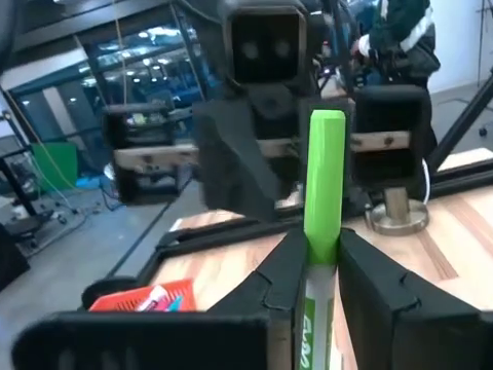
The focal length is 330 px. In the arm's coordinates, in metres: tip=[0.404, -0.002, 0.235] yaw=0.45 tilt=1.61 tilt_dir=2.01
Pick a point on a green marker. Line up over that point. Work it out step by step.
Green marker: pixel (324, 200)
Where the gripper would land: below the image
Gap right in the image ≈ 0.005 m
Gap up in the image ≈ -0.009 m, after correcting for the viewing angle (in raw pixels, the point is above the landing spot)
Image right, in the arm's axes = (cos(yaw), sin(yaw)) = (cos(0.45), sin(0.45)) = (0.900, 0.435)
Image up, in the arm's axes = (-sin(yaw), cos(yaw)) = (-0.435, 0.900)
Move = gap right * image right + gap up * image up = 0.005 * (0.900, 0.435) + (-0.009) * (-0.435, 0.900) = (0.008, -0.006) m
New position = tip + move = (0.404, -0.002) + (0.008, -0.006) = (0.412, -0.008) m
Length of the move = sqrt(0.008^2 + (-0.006)^2) = 0.010 m
Already lined up (within 0.02 m)? 0.010 < 0.02, so yes
